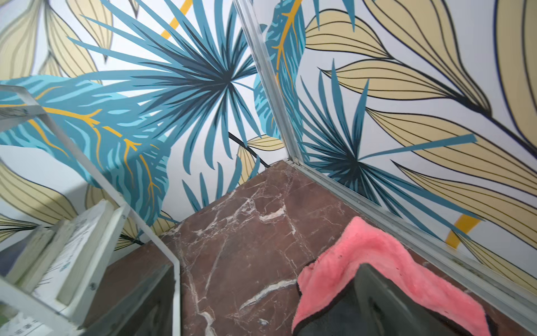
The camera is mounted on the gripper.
[INFO] the bookshelf offset from gripper (L/R) (centimeters): left: 17
[INFO] the fluffy pink cloth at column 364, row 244 side relative to gripper (left/right): right
[INFO] the fluffy pink cloth approach depth from the fingertips (centimeters): 11
[INFO] vertical aim offset for the bookshelf, gripper frame (centimeters): down: 9
